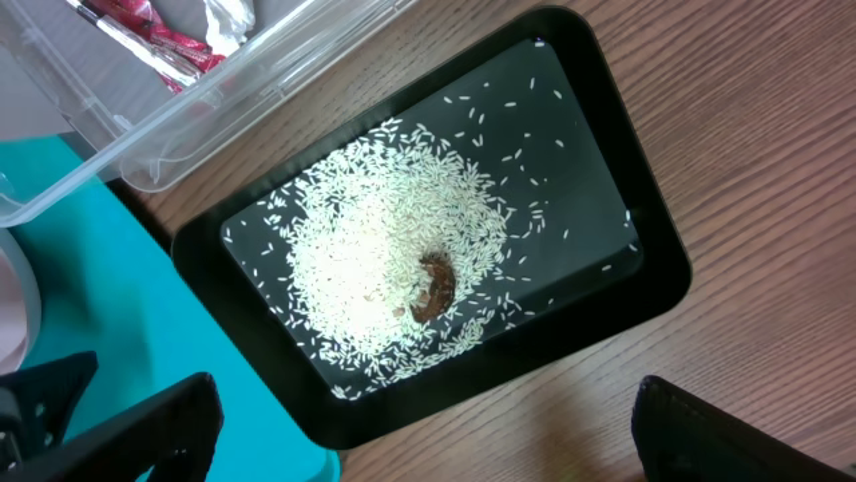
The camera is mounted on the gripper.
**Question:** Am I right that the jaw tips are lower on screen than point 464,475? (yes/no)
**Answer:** No.

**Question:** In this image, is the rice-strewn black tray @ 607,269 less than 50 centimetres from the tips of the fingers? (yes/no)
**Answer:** Yes.

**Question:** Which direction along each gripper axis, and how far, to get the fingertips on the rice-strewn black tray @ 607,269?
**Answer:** Right by 12.3 centimetres, down by 6.9 centimetres, forward by 18.6 centimetres.

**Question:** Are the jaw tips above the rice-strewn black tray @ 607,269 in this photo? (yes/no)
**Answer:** No.

